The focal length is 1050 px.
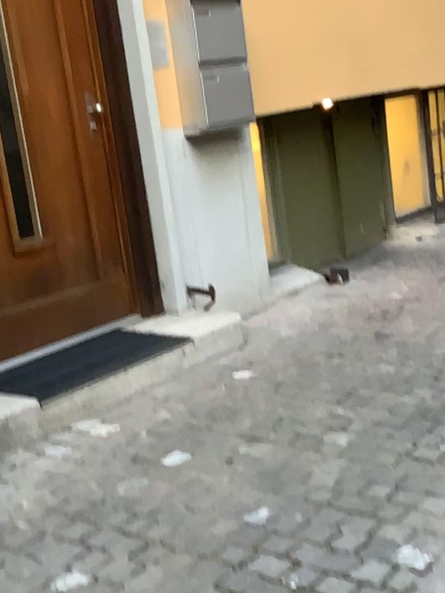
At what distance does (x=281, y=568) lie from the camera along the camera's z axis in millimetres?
2805

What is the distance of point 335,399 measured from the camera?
4014mm

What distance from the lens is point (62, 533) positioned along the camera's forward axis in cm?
311

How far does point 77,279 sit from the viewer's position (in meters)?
4.88

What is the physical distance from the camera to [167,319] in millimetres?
4990

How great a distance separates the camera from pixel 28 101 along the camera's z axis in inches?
183

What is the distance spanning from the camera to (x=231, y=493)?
3.28 meters

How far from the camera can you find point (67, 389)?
14.0ft

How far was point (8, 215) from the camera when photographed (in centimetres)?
455
